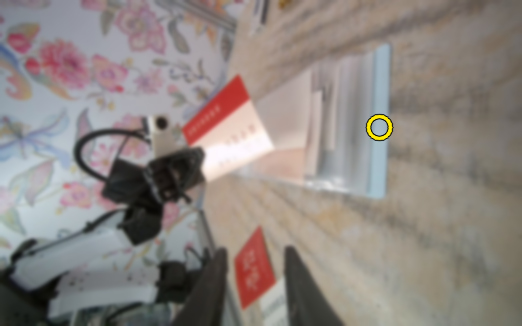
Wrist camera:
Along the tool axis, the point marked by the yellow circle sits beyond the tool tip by 11.0 centimeters.
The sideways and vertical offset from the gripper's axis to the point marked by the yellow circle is 12.1 centimeters right and 3.2 centimeters up.
